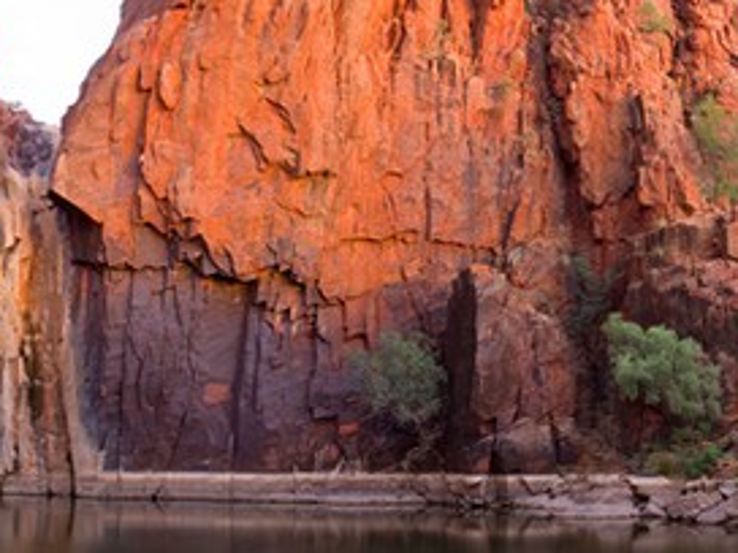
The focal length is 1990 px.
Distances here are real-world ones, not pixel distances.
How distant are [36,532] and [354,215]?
31.6 m

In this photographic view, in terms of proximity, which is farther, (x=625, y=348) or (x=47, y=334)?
(x=47, y=334)

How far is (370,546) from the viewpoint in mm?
38978

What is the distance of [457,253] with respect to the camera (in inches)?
2864

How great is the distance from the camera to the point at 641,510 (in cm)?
5046

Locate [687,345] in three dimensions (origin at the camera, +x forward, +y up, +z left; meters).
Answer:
(57.93, -1.95, -8.81)

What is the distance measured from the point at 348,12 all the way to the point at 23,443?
1996cm

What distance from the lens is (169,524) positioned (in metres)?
47.9

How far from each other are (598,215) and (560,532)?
2795 centimetres

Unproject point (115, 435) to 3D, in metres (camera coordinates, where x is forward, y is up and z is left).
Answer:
(70.81, -5.70, 9.04)

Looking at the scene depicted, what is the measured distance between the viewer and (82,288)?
74.1 metres

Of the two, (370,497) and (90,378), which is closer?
(370,497)

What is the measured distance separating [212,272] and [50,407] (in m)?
7.77

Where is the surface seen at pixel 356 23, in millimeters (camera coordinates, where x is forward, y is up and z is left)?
(74310, 9373, 493)

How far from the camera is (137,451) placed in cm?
6994

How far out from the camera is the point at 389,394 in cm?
6581

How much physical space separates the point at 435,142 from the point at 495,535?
107 ft

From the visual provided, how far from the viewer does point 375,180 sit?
73187mm

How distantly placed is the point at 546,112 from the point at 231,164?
11.7 metres

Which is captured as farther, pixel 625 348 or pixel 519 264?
pixel 519 264

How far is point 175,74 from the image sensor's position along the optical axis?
73.3 m
